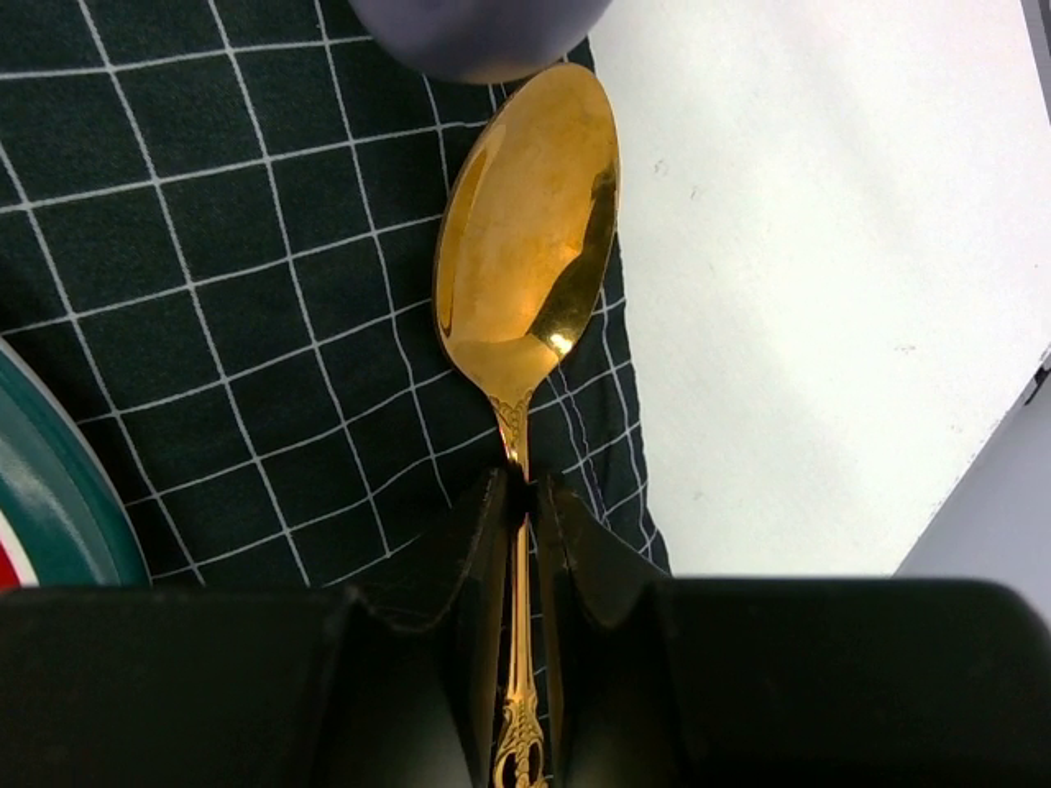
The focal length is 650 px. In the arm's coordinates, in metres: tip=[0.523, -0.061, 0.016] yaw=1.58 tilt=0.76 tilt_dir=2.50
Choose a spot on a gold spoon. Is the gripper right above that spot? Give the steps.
Gold spoon: pixel (518, 263)
Where the gripper would land: (520, 482)
Gap right in the image ≈ -0.003 m
Gap up in the image ≈ 0.050 m
Image right, in the arm's axes = (cos(yaw), sin(yaw)) = (cos(1.58), sin(1.58)) = (-0.009, 1.000)
Image up, in the arm's axes = (-sin(yaw), cos(yaw)) = (-1.000, -0.009)
Move = gap right × image right + gap up × image up = -0.003 × (-0.009, 1.000) + 0.050 × (-1.000, -0.009) = (-0.050, -0.003) m
Goal = tip + move = (0.523, -0.061) + (-0.050, -0.003) = (0.473, -0.064) m
Length of the move = √((-0.050)² + (-0.003)²) = 0.050 m
Lined up (within 0.02 m)? 0.050 ≥ 0.02, so no
